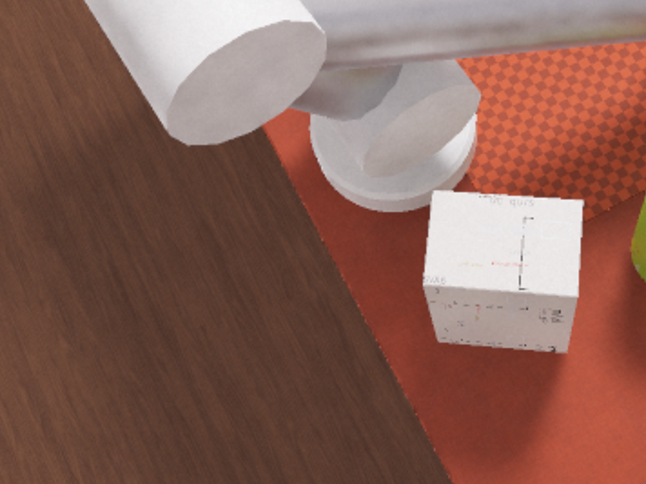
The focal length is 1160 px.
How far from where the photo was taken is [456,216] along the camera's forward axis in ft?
2.42

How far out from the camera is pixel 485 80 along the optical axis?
0.93m

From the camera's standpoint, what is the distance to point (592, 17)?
708 mm

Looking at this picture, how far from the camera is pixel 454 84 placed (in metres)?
0.77

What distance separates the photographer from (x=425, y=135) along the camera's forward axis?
0.81 m

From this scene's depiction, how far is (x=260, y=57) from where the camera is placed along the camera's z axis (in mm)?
606

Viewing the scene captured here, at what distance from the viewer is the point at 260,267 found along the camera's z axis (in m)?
1.91

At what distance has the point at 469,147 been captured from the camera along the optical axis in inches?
34.80

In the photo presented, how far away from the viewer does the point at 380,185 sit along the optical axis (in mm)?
882
